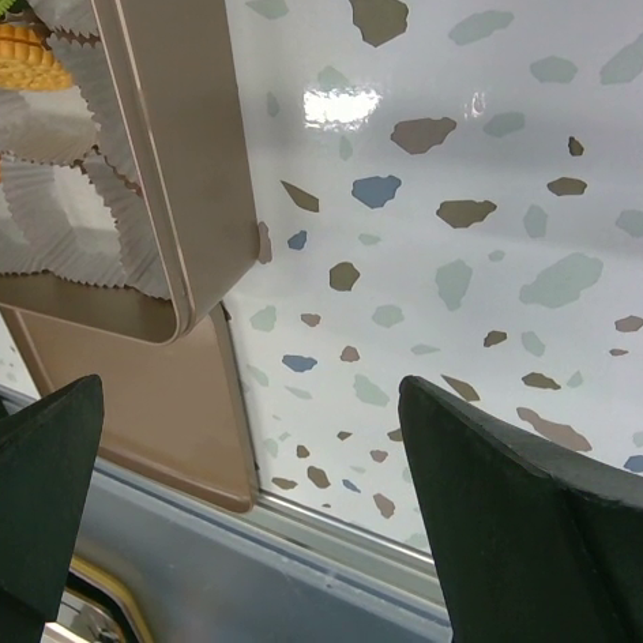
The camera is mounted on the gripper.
**Question:** Give the straight-line distance between the orange flower cookie located at <3, 56> and the tool tip. Answer in mm. No need to be exact.
**Answer:** approx. 152 mm

